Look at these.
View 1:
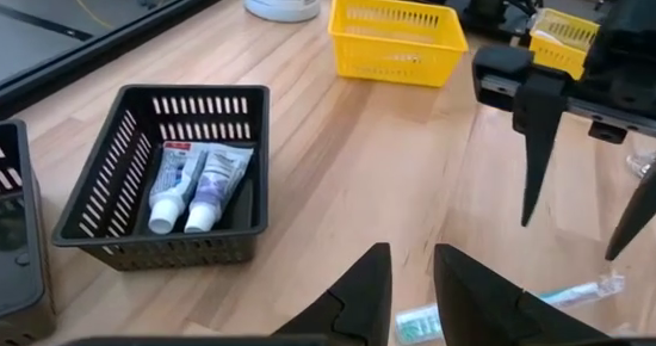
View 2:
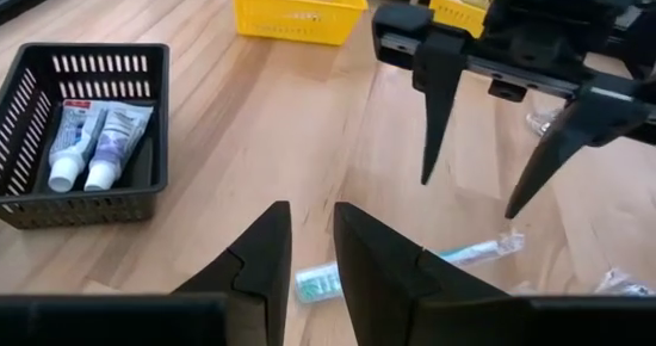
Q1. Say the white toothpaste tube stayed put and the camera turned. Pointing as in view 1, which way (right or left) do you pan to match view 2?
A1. right

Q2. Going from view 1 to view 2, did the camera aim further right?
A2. yes

